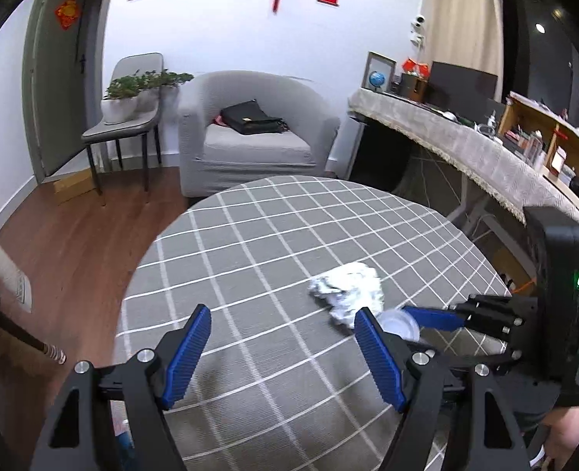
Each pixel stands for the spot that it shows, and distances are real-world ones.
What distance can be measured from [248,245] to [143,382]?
0.180 m

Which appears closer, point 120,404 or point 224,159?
point 120,404

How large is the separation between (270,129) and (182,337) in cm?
116.8

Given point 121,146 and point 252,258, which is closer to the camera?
point 252,258

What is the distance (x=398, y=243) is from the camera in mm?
282

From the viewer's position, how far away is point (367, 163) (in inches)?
58.98

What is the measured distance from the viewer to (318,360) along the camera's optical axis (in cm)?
15.1

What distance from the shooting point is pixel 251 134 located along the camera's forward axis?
3.460ft

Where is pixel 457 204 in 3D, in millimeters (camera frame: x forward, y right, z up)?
(1159, 1011, 200)

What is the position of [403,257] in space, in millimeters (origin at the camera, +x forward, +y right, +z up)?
(262, 138, -25)

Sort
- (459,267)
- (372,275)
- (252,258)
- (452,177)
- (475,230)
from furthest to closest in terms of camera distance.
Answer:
(452,177), (475,230), (459,267), (252,258), (372,275)

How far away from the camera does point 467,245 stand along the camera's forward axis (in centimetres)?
32.0

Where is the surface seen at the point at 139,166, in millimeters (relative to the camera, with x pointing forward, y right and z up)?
(1390, -1053, 502)

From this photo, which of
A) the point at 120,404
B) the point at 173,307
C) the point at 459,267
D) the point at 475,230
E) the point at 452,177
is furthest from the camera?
the point at 452,177

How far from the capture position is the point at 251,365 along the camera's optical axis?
0.140 m

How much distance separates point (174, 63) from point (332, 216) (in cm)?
148.7

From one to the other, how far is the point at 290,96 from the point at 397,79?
90.8cm

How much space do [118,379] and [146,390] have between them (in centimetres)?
2.0

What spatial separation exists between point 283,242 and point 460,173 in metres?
1.422

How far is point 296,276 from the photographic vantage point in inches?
8.32

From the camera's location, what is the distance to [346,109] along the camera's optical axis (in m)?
1.515

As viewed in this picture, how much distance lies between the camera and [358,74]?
1.343 meters
